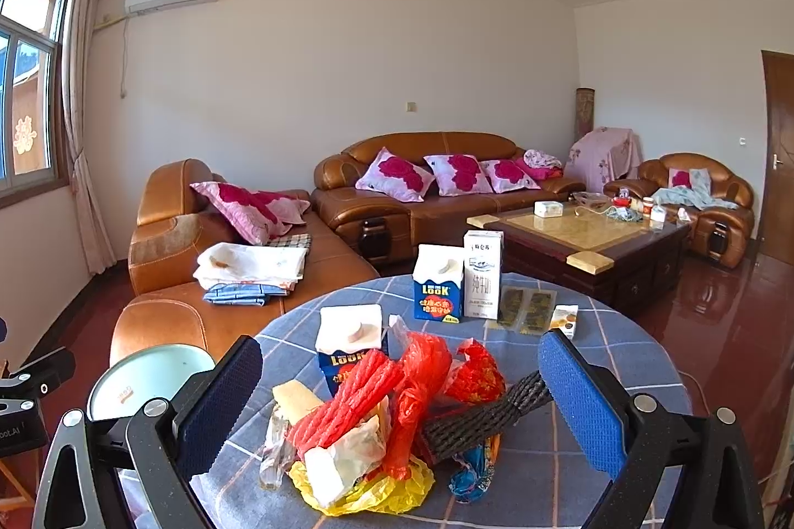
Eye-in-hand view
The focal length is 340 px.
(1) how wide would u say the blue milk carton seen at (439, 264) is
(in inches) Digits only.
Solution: 2.8
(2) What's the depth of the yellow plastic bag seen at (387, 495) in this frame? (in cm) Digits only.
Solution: 19.6
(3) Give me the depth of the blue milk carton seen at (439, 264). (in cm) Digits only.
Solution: 48.3
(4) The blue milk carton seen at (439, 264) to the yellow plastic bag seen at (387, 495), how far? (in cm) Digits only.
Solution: 33.1
